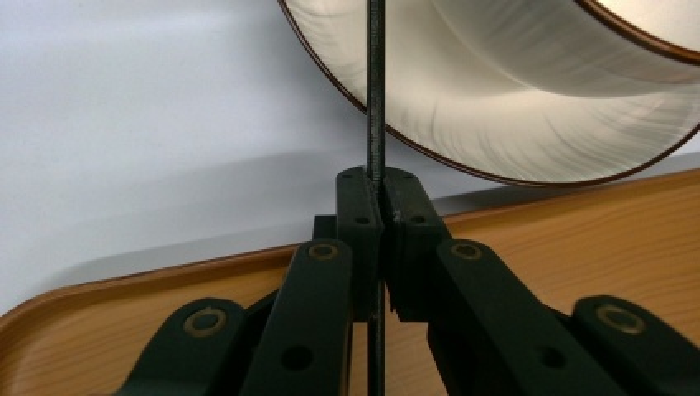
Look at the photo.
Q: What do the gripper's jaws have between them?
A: a thin black stick
Q: Which one is less deep in the scene, pixel (37, 358) or pixel (540, 33)?
A: pixel (540, 33)
Q: pixel (255, 89) or the black chopstick seen at (375, 99) nearer to camera
A: black chopstick seen at (375, 99)
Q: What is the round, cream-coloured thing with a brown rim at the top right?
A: It looks like a piece of cream-coloured crockery, such as a plate or bowl, with a brown rim.
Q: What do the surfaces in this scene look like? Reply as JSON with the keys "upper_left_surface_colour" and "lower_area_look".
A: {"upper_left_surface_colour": "white", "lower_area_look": "light brown wood grain with a raised rim"}
Q: Which is closer to where the photo was taken from, pixel (392, 342) or pixel (70, 294)?
A: pixel (70, 294)
